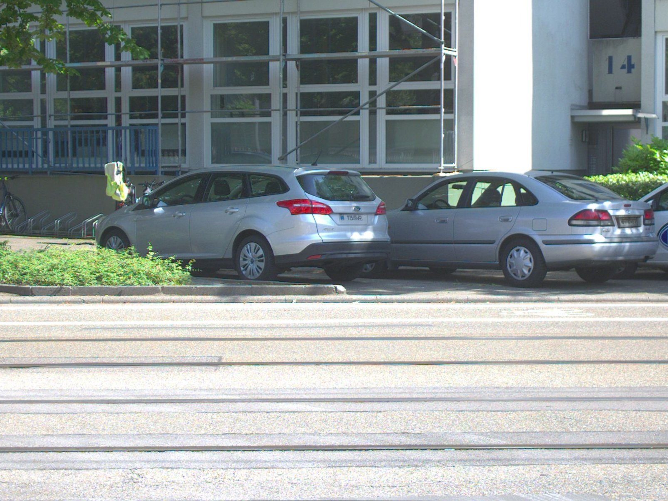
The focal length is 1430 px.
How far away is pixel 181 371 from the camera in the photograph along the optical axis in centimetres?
1019

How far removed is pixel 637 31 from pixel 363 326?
2491 cm

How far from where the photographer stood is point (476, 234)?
17960 mm

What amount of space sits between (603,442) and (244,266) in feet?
33.8

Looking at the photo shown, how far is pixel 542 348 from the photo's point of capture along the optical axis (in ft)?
37.5

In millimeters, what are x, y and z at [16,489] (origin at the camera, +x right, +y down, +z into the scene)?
(-1500, 1120, 6733)

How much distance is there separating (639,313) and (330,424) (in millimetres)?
7044

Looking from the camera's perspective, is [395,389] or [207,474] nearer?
[207,474]

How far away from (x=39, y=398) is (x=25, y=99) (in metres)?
21.5

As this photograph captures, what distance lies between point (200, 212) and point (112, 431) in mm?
10210

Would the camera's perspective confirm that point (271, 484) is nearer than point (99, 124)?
Yes

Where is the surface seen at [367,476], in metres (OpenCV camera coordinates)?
(0.16, 1.09, 6.95)

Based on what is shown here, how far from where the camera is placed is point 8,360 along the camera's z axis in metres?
10.8

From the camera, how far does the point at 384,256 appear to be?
1731 centimetres

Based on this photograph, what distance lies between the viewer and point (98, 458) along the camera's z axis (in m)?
7.21

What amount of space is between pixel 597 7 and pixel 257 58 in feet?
31.0

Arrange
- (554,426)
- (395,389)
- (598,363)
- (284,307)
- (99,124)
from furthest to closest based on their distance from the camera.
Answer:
(99,124), (284,307), (598,363), (395,389), (554,426)

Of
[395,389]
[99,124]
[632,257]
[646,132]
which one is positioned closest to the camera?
[395,389]

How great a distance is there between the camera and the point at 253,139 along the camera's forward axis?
27.7 meters

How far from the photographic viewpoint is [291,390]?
932cm

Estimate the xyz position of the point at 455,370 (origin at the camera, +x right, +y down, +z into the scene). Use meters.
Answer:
(0.88, 0.86, 10.39)

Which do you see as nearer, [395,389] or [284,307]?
[395,389]

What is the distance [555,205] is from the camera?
676 inches
